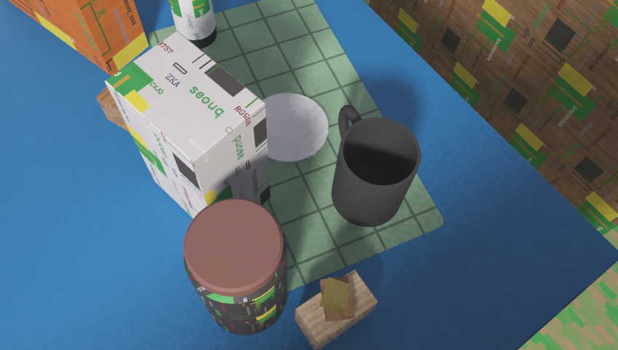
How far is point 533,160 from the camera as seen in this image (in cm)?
105.9

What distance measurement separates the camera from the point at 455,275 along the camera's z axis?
0.48 m

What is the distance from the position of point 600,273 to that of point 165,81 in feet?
1.41

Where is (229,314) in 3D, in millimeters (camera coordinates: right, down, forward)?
(-58, 101, 375)

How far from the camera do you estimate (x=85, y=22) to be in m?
0.50

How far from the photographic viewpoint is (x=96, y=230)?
0.49m

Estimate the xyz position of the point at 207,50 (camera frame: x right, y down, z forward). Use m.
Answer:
(-0.116, -0.142, 0.592)

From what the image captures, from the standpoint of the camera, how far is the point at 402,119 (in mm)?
562

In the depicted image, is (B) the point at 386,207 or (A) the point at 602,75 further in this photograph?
(A) the point at 602,75

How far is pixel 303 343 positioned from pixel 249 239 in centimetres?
15.4

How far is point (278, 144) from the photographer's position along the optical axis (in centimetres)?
53.5

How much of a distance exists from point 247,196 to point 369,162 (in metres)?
0.14

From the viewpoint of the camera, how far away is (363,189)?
434 millimetres

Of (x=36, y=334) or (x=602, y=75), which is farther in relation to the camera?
(x=602, y=75)

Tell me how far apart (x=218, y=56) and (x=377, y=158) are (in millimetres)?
220

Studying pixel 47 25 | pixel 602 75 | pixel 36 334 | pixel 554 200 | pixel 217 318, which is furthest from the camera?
pixel 602 75

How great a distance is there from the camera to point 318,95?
57.0 centimetres
